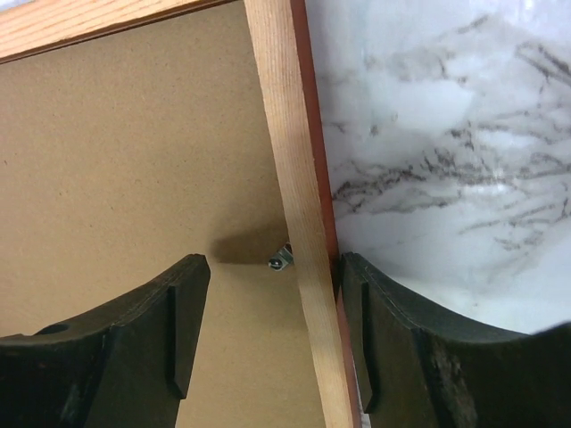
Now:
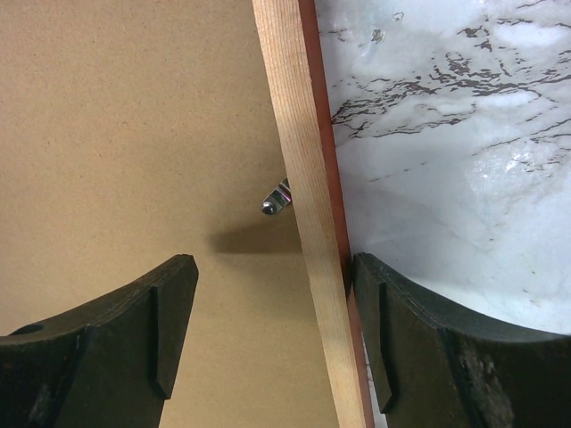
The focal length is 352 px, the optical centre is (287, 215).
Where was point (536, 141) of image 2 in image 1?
[513, 225]
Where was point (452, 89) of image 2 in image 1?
[441, 178]
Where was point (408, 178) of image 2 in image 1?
[401, 249]
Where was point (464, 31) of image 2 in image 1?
[450, 133]
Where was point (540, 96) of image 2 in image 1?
[516, 189]
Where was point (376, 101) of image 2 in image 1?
[373, 184]
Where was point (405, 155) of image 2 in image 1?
[398, 230]
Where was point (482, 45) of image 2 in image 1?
[465, 145]
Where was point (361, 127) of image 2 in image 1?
[359, 205]
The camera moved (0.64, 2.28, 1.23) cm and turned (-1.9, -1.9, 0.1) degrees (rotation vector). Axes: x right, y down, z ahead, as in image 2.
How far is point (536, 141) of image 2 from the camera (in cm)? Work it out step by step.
In image 1: (513, 225)
Lens distortion: small
With the camera's turn undone = (513, 225) rotated by (1.9, 1.9, -0.1) degrees = (530, 213)
Parallax in y = 213 - 141 = 72 px
Pixels from centre = 213 - 215 = -2 px
Depth = (focal length * move down - pixels from centre * move ahead) / parallax = (352 * 2.28 - (-2) * 1.23) / 72 = (802.56 - (-2.46)) / 72 = 805.02 / 72 = 11.2 cm
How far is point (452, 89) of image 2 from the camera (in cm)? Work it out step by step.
In image 1: (441, 178)
Lens distortion: small
With the camera's turn undone = (441, 178) rotated by (1.9, 1.9, -0.1) degrees = (456, 165)
Parallax in y = 165 - 89 = 76 px
Pixels from centre = 165 - 215 = -50 px
Depth = (focal length * move down - pixels from centre * move ahead) / parallax = (352 * 2.28 - (-50) * 1.23) / 76 = (802.56 - (-61.5)) / 76 = 864.06 / 76 = 11.4 cm
